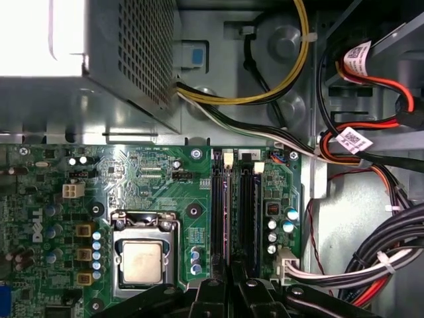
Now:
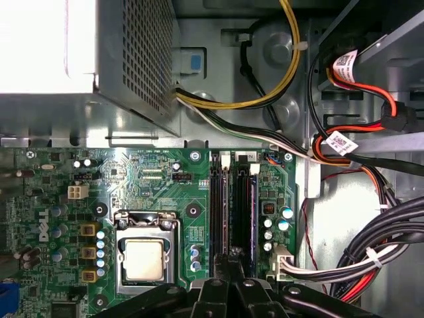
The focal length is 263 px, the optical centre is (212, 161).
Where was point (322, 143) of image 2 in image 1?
[330, 141]
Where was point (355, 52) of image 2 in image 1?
[368, 43]
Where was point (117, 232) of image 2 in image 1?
[114, 233]
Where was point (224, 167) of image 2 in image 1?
[226, 165]
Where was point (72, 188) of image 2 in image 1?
[67, 186]
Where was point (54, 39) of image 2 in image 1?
[37, 13]
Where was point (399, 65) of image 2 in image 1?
[413, 58]
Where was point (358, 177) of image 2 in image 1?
[366, 177]
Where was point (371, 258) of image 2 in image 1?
[383, 263]
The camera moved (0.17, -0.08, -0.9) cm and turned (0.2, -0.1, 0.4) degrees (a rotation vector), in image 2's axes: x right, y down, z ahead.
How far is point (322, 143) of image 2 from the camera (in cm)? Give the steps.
In image 1: (330, 141)
Lens distortion: small
Without the rotation = (330, 141) rotated by (-0.2, 0.1, -0.4) degrees = (330, 141)
Parallax in x = 330 - 322 = 8 px, too small to triangulate
Estimated depth ~ 18.0 cm
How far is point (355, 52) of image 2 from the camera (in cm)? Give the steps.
In image 1: (368, 43)
Lens distortion: small
Without the rotation = (368, 43) rotated by (-0.2, 0.1, -0.4) degrees = (368, 43)
Parallax in x = 368 - 355 = 13 px
Pixels from centre = 368 - 212 = 156 px
Depth = (focal length * move right - pixels from centre * move ahead) / parallax = (263 * 0.17 - 156 * (-0.9)) / 13 = (44.71 - (-140.4)) / 13 = 185.11 / 13 = 14.2 cm
